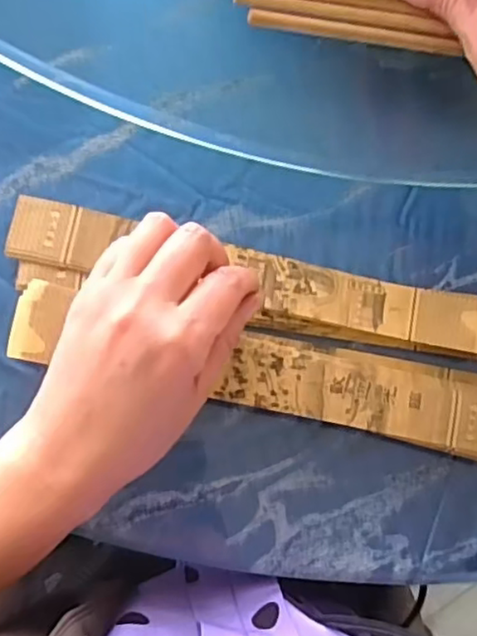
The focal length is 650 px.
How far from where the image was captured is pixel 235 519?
0.339m

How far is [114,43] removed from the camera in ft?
1.250

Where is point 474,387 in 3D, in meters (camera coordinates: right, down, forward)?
(0.130, 0.040, 0.361)

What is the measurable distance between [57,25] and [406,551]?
0.345m

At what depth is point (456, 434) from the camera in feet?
1.130

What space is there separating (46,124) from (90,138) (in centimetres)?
2.4

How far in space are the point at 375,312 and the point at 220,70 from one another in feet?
0.541

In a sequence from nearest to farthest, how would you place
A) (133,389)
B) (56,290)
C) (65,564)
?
(133,389), (56,290), (65,564)

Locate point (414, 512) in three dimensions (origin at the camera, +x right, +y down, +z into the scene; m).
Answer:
(0.098, 0.109, 0.356)

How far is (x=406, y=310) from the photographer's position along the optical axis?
36.6 cm

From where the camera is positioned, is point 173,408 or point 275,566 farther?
point 275,566

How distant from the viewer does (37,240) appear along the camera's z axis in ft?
1.117

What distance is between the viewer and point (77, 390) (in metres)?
0.278

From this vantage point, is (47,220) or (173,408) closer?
(173,408)

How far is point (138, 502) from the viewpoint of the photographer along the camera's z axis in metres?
0.332

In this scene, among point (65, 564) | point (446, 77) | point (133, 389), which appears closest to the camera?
point (133, 389)

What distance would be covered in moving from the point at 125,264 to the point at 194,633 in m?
0.176

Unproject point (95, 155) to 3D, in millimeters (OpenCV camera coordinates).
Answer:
(-78, -87, 369)

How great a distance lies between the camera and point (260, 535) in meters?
0.339

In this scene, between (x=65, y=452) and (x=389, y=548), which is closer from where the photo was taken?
(x=65, y=452)

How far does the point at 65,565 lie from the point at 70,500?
195mm

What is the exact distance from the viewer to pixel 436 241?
392 millimetres

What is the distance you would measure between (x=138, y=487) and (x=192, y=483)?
2.8 centimetres
